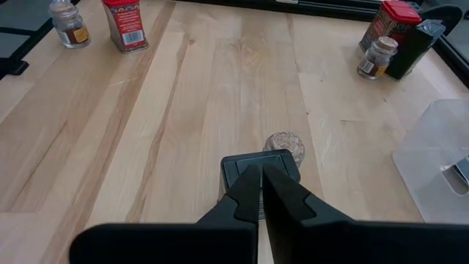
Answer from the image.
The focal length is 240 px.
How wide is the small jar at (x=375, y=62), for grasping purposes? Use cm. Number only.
4.1
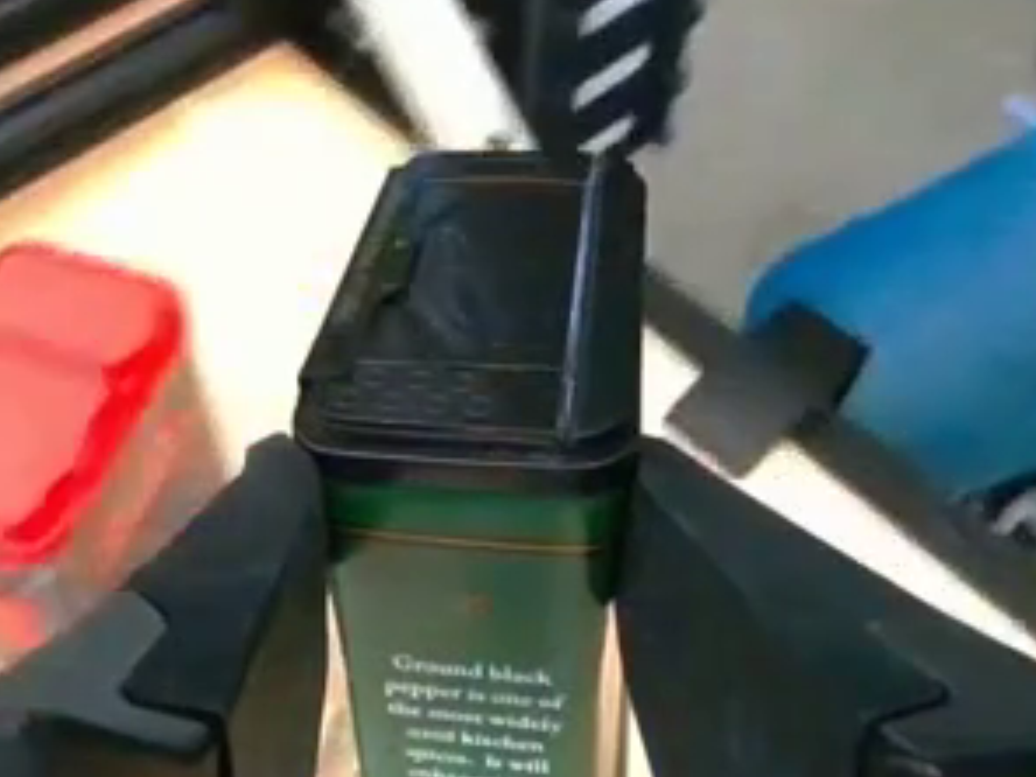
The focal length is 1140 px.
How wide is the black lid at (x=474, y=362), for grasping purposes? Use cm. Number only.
3.0
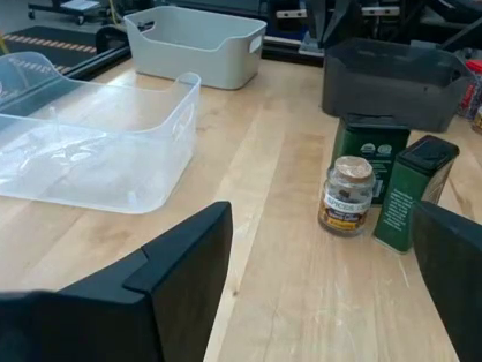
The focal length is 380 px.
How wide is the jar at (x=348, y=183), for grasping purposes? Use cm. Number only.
3.9
